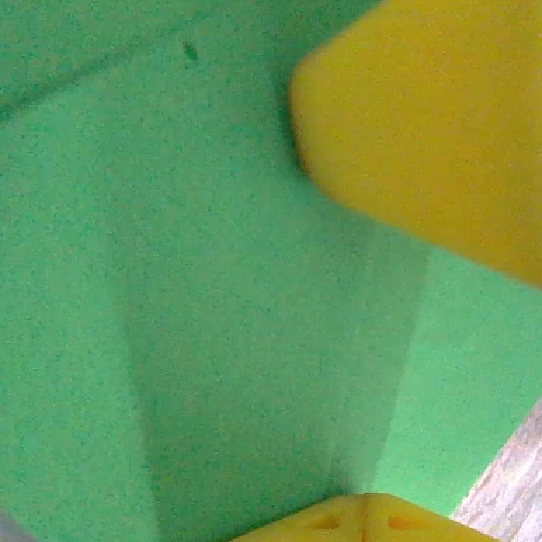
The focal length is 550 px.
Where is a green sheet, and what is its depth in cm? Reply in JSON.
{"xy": [159, 347], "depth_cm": 6.5}
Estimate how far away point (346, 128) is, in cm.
6.2
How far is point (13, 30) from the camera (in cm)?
5.0
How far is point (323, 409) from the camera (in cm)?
8.5
